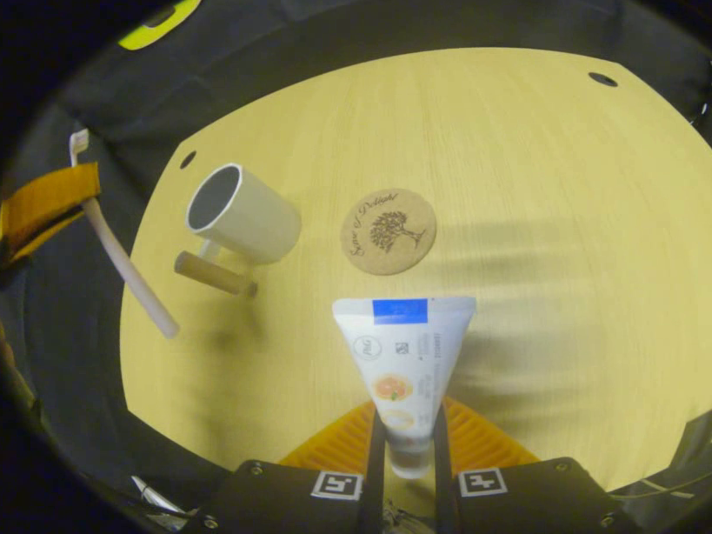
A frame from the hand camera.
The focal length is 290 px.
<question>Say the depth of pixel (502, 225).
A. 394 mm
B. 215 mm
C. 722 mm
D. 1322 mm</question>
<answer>B</answer>
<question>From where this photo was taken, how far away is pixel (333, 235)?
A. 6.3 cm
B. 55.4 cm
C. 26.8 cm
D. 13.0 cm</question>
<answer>C</answer>
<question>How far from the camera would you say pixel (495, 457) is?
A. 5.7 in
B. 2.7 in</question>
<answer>B</answer>
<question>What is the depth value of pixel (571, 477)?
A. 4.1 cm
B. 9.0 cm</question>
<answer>A</answer>
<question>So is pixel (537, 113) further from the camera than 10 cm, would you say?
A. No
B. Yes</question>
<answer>B</answer>
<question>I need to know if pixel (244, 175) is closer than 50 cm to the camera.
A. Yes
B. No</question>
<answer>A</answer>
